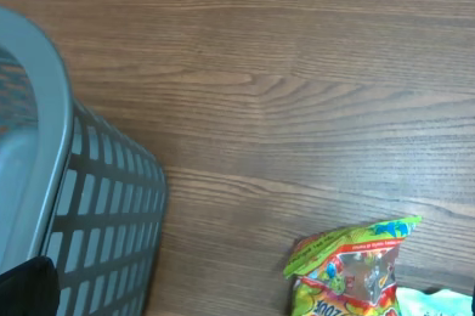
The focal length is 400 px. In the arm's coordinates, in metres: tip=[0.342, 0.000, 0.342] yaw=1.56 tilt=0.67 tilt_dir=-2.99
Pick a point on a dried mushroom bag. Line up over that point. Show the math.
Dried mushroom bag: at (346, 308)
Going straight down, the gripper lands at: (297, 236)
Gap right in the image ≈ 0.049 m
Gap up in the image ≈ -0.066 m
Image right, in the arm's axes = (cos(yaw), sin(yaw)) = (cos(1.56), sin(1.56)) = (0.011, 1.000)
Image up, in the arm's axes = (-sin(yaw), cos(yaw)) = (-1.000, 0.011)
Move = gap right × image right + gap up × image up = 0.049 × (0.011, 1.000) + (-0.066) × (-1.000, 0.011) = (0.067, 0.048) m
Target = tip + move = (0.342, 0.000) + (0.067, 0.048) = (0.409, 0.048) m
Distance to move = √(0.067² + 0.048²) = 0.082 m
Already lined up (within 0.02 m)? 0.082 ≥ 0.02, so no
